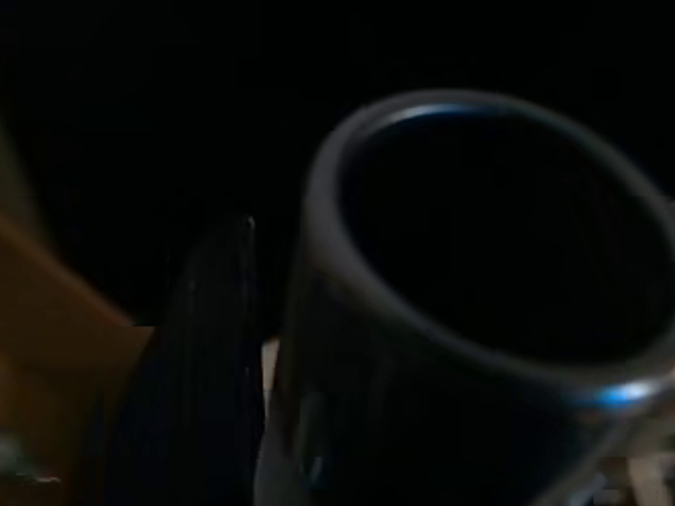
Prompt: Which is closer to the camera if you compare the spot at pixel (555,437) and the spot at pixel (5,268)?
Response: spot at pixel (555,437)

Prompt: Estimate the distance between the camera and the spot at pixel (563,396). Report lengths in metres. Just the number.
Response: 0.075

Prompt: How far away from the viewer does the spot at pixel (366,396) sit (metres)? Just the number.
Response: 0.083

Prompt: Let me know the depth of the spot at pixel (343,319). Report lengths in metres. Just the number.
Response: 0.082

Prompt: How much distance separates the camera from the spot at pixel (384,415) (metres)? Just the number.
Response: 0.082

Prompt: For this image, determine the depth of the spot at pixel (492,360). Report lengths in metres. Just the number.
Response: 0.075

